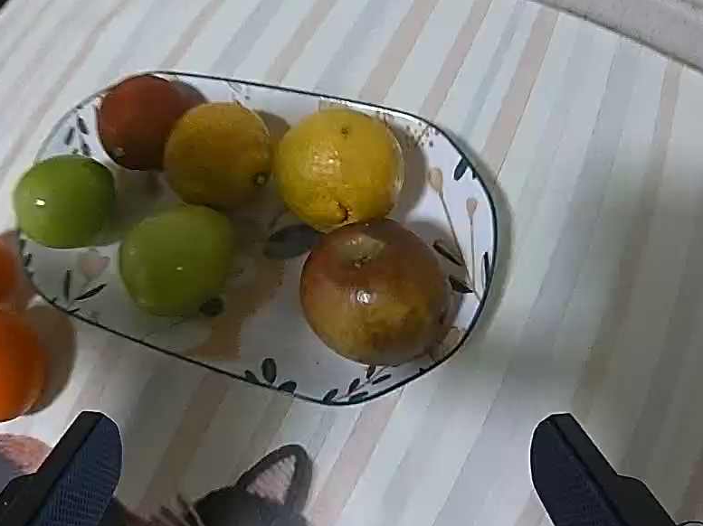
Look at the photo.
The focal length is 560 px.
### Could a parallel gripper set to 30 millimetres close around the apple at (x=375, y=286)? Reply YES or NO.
NO

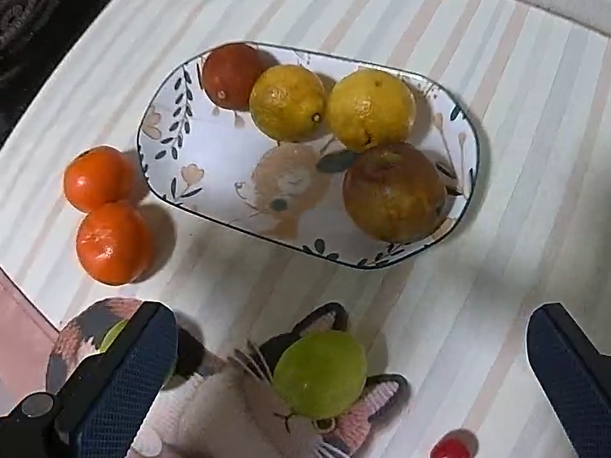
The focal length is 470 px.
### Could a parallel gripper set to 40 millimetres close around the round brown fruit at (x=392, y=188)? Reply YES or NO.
NO

